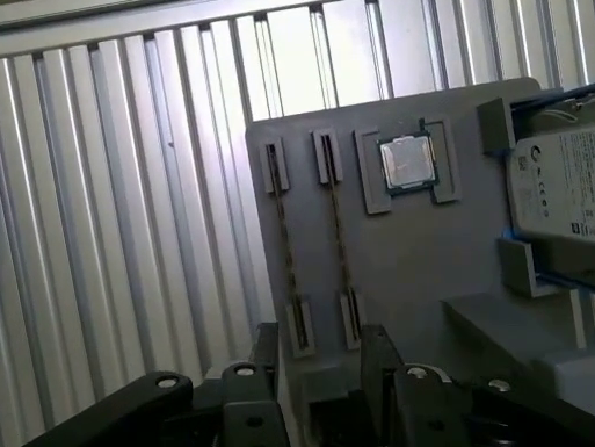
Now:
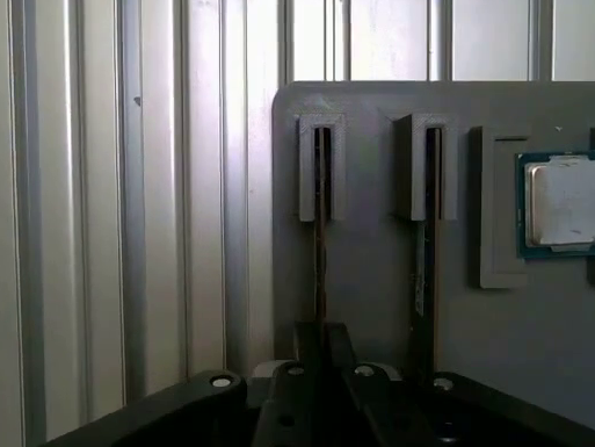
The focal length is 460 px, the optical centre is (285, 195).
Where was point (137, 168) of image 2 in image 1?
[177, 181]
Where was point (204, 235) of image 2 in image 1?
[219, 211]
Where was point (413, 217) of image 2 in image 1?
[322, 181]
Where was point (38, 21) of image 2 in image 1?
[112, 111]
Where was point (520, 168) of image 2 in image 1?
[378, 148]
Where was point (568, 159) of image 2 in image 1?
[402, 139]
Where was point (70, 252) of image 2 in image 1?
[148, 232]
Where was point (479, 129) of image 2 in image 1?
[354, 131]
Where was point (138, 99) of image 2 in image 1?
[171, 143]
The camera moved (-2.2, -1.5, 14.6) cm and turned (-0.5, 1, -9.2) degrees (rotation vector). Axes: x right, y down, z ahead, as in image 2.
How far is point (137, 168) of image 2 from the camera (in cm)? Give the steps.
Match in image 1: (177, 181)
Lens distortion: small
With the camera's turn undone = (177, 181) rotated by (0.5, -1, 9.2) degrees = (172, 159)
Parallax in x = 172 − 137 = 35 px
Pixels from centre = 172 − 285 = -113 px
Depth = (focal length × move right − pixels from centre × move ahead) / parallax = (460 × (-2.2) − (-113) × 14.6) / 35 = (-1012 − (-1649.8)) / 35 = 637.8 / 35 = 18.2 cm
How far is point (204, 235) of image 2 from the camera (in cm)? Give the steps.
Match in image 1: (219, 211)
Lens distortion: small
With the camera's turn undone = (219, 211) rotated by (0.5, -1, 9.2) degrees = (209, 196)
Parallax in y = 196 − 235 = -39 px
Pixels from centre = 196 − 195 = 1 px
Depth = (focal length × move down − pixels from centre × move ahead) / parallax = (460 × (-1.5) − 1 × 14.6) / (-39) = (-690 − 14.6) / (-39) = -704.6 / (-39) = 18.1 cm
